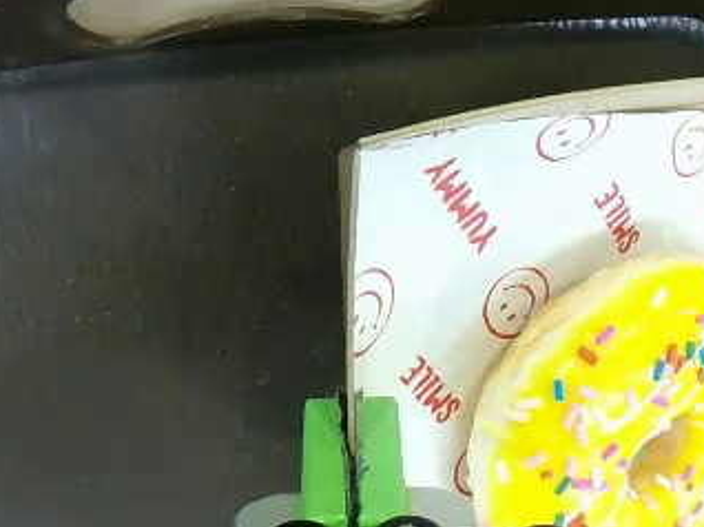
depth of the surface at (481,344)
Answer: 16.9 centimetres
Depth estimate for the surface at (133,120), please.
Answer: 19.1 centimetres
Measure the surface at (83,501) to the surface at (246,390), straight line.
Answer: 7.0 centimetres
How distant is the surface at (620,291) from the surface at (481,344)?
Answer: 3.2 centimetres
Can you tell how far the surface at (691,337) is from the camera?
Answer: 17.5 centimetres
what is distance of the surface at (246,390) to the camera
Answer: 22.0 centimetres
